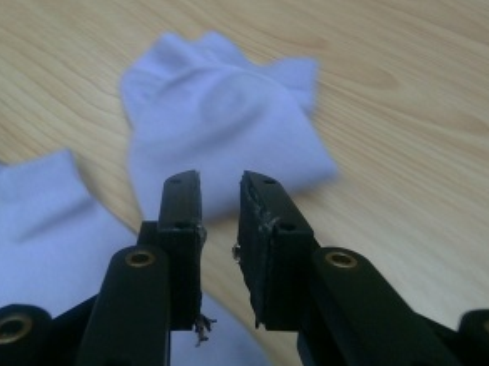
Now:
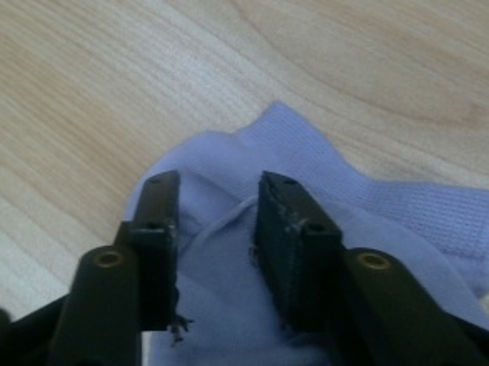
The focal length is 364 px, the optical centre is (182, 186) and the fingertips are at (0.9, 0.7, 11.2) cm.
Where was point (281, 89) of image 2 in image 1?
[215, 23]
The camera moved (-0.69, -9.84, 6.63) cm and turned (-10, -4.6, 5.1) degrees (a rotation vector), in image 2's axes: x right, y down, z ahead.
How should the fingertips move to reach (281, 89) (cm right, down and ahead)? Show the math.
Same point in image 1: (215, 23)
Lens distortion: small
With the camera's turn undone = (215, 23) rotated by (10, 4.6, -5.1) degrees = (230, -67)
Shift in y = -67 - 89 = -156 px
Pixels from centre = -67 - 186 = -253 px
Depth = (focal length * move down - pixels from centre * move ahead) / shift = (364 * (-9.84) - (-253) * 6.63) / (-156) = (-3581.76 - (-1677.39)) / (-156) = -1904.37 / (-156) = 12.2 cm
Right of the camera = (x - centre x) * depth / focal length = (281 - 182) * 12.2 / 364 = 3.3 cm
Down from the camera = (y - centre y) * depth / focal length = (89 - 186) * 12.2 / 364 = -3.3 cm
From the fingertips = (right, down, depth) - fingertips = (3.3, -3.3, 12.2) - (0.9, 0.7, 11.2) = (2.4, -4.0, 1.0) cm
Between the fingers? no
